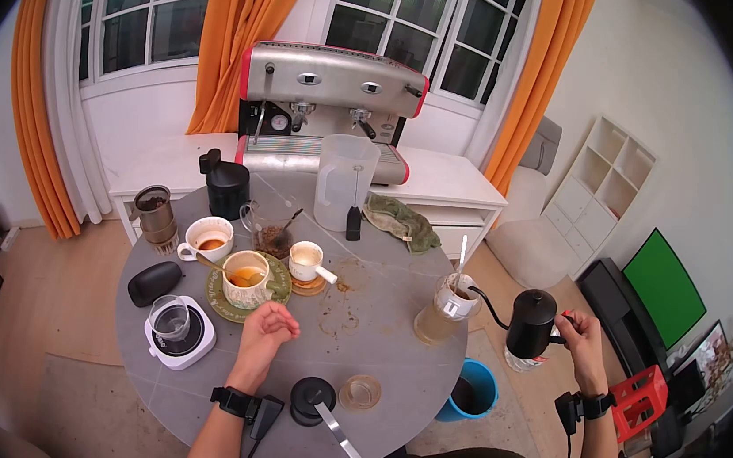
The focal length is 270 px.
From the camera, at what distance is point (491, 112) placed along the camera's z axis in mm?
1580

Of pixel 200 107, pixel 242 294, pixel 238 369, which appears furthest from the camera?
pixel 200 107

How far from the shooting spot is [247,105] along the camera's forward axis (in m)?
0.794

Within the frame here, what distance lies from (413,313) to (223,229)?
0.444 m

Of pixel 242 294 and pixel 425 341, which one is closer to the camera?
pixel 242 294

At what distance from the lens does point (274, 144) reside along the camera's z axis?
0.887m

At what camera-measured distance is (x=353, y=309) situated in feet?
1.685

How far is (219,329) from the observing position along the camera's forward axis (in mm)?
402

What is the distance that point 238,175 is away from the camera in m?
0.587

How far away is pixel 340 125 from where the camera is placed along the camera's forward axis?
1.057 m

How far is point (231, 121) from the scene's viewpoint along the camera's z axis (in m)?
1.118

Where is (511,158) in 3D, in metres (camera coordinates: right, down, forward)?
(0.997, -0.496, 1.642)

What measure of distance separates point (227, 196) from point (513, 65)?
1.773 m

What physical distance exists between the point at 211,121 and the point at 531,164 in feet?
7.379

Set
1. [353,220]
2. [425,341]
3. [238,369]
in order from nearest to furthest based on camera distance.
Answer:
[238,369]
[425,341]
[353,220]

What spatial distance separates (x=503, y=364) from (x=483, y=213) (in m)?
0.903

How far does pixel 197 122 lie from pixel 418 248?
1.094 meters

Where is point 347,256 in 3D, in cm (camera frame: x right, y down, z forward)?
(-4.2, 6.2, 62.0)

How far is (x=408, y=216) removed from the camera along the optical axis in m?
0.770

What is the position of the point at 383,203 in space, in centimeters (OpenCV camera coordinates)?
(4.8, -7.0, 76.1)

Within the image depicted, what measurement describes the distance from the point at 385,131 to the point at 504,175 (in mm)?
1091
